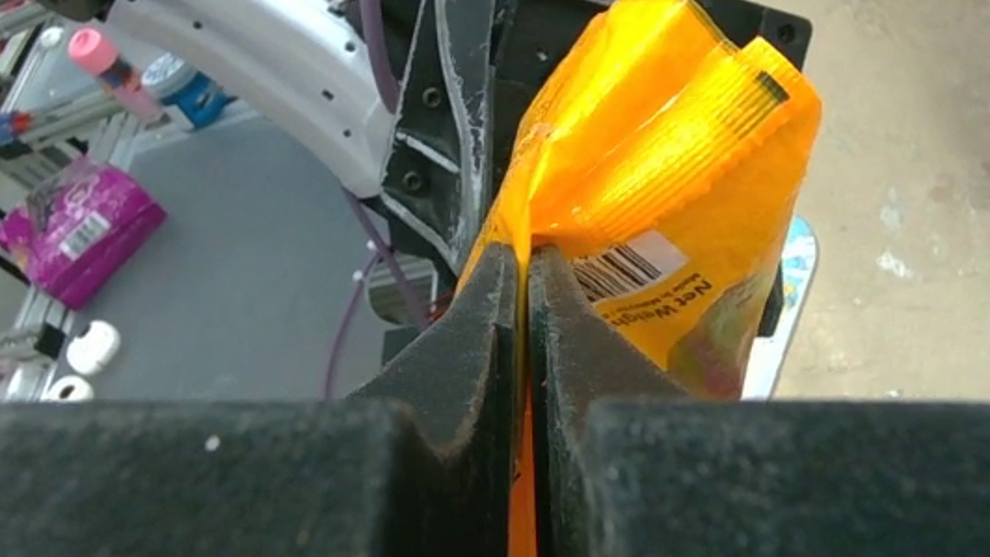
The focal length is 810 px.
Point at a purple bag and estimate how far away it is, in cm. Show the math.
Pixel: (86, 217)
Endpoints: (29, 276), (127, 177)
Apparent span = sqrt((127 - 29)^2 + (276 - 177)^2) = 139 px
True span ≈ 13.2 cm
Depth = focal length * true span / apparent span = 810 * 13.2 / 139 = 76.9 cm
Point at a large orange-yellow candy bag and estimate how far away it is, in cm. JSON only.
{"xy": [667, 131], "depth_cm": 13.8}
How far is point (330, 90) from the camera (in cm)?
45.8
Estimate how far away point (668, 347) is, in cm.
15.7
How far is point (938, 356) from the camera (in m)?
0.48
